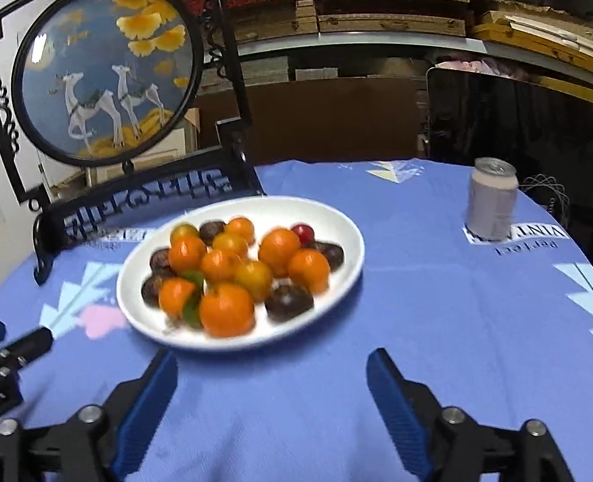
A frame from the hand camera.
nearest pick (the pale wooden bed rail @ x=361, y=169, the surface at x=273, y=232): Not visible.
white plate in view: YES.
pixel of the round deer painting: x=108, y=83
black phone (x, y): Black phone not found.
